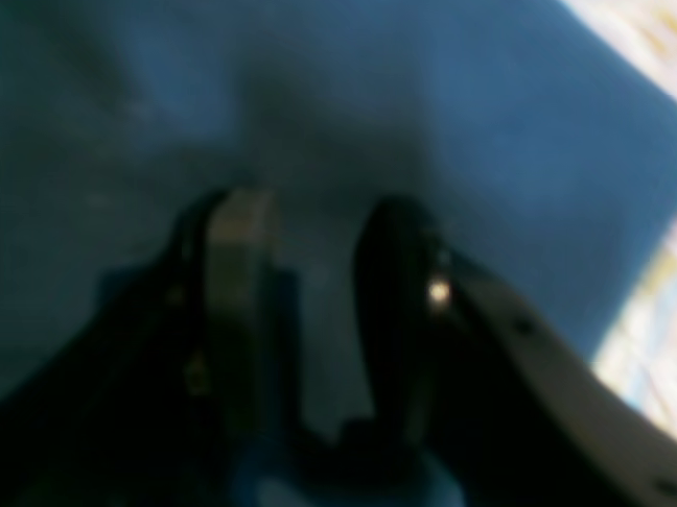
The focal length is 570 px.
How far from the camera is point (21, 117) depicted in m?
0.121

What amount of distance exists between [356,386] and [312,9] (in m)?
0.087

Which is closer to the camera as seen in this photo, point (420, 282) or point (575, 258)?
point (420, 282)

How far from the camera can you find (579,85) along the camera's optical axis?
14.4cm

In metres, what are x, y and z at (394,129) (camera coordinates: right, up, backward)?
(0.013, 0.029, -0.135)

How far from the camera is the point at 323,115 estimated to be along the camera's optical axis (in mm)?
132

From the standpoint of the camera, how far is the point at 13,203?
4.77 inches

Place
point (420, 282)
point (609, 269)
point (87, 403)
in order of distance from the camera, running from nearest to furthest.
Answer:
point (87, 403), point (420, 282), point (609, 269)

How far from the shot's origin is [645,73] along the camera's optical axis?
0.522 feet

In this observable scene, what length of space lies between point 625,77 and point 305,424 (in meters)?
0.121

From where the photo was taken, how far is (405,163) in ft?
0.446

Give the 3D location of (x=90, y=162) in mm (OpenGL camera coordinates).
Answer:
(-54, 20, -124)

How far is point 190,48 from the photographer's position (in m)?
0.127

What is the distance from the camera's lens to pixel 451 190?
0.453ft

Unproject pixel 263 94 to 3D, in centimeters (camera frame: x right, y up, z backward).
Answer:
(-1.7, 3.6, -13.0)

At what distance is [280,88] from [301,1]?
0.065 ft

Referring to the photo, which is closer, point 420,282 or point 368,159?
point 420,282

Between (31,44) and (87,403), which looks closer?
(87,403)

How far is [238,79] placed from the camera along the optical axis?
0.422 feet

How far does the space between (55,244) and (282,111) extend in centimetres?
5.8

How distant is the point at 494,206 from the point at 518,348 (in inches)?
2.83

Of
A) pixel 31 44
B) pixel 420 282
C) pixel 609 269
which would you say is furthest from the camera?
pixel 609 269

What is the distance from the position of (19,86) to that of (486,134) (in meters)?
0.105
